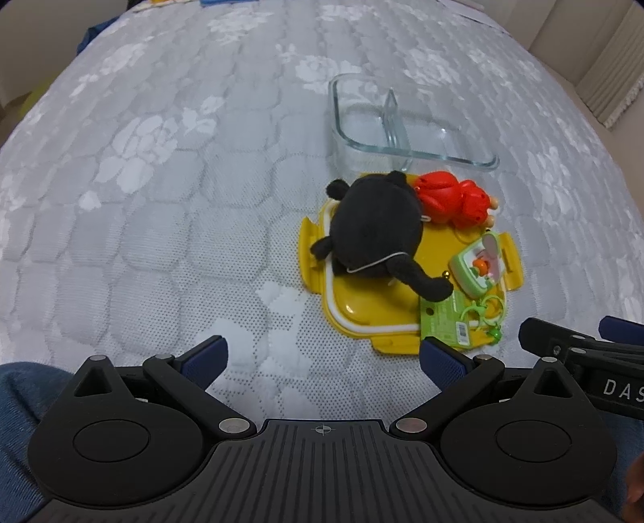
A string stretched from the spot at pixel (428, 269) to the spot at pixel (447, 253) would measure 1.2 inches.
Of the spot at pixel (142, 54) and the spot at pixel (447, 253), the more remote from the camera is the spot at pixel (142, 54).
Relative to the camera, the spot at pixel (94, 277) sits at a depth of 8.6 inches.
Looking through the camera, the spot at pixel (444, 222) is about 10.7 inches away.
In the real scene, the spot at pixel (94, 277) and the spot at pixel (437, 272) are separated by 12.5 inches, point to point.
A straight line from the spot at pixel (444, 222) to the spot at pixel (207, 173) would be 9.4 inches long.
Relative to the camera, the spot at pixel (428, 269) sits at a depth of 10.5 inches.
